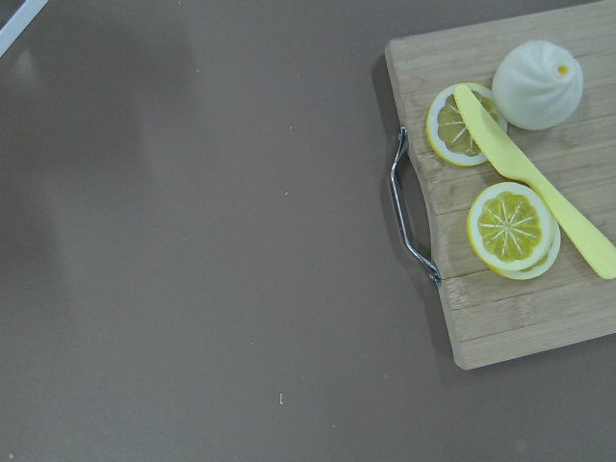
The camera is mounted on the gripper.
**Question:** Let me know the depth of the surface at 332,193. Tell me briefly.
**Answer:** The depth of the surface at 332,193 is 32.8 cm.

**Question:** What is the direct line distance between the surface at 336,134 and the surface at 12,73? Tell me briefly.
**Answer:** The straight-line distance between the surface at 336,134 and the surface at 12,73 is 23.6 cm.

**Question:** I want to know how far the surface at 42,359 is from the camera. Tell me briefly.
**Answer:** The distance between the lens and the surface at 42,359 is 31.1 cm.

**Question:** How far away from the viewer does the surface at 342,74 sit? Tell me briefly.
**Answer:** From where the picture was taken, the surface at 342,74 is about 33.2 cm away.

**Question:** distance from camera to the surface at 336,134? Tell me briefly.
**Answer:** The surface at 336,134 lies at roughly 33.0 cm from the camera.

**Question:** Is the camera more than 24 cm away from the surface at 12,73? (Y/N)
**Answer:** Y

